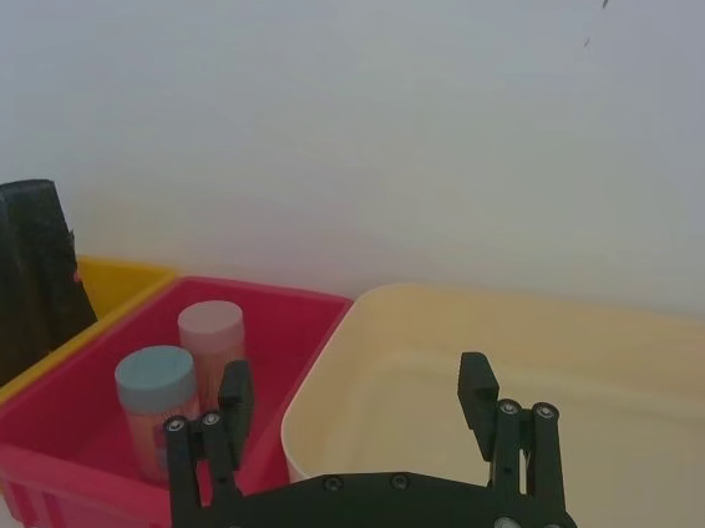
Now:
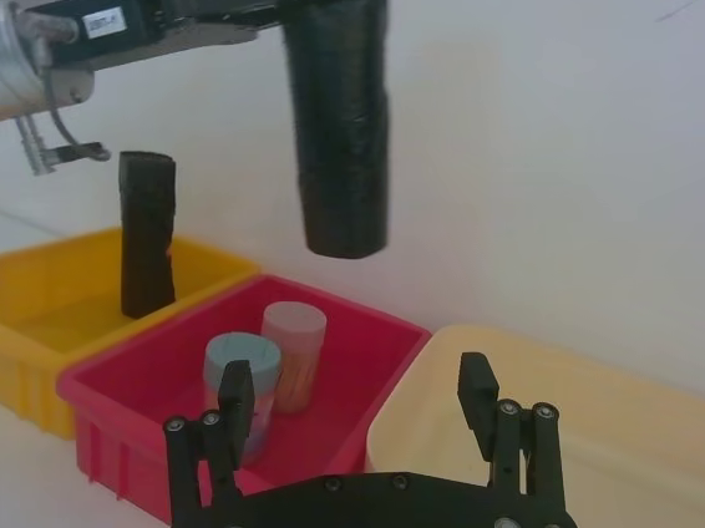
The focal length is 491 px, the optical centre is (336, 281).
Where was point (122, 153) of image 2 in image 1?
out of view
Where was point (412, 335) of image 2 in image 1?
[333, 307]
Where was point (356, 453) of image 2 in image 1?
[274, 444]
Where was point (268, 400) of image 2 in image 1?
[190, 408]
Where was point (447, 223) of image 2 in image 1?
[347, 189]
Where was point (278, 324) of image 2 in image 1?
[191, 328]
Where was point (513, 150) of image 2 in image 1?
[392, 105]
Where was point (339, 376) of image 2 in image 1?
[273, 362]
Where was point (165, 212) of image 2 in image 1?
[58, 238]
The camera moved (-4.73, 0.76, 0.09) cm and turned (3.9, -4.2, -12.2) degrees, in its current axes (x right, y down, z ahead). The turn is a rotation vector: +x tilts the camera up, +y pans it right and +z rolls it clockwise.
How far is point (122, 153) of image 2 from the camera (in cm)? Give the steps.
Same point in image 1: out of view, so can't triangulate
Estimated depth ~ 44.0 cm
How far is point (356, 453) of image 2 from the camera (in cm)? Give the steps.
Same point in image 1: (274, 444)
Lens distortion: small
Without the rotation = (274, 444) rotated by (-3.9, 4.2, 12.2) degrees = (272, 467)
Disparity in x = 272 - 356 = -84 px
Pixels from centre = 272 - 336 = -64 px
Depth = (focal length * move right - pixels from centre * move ahead) / disparity = (491 * (-4.73) - (-64) * 0.09) / (-84) = (-2322.43 - (-5.76)) / (-84) = -2316.67 / (-84) = 27.6 cm
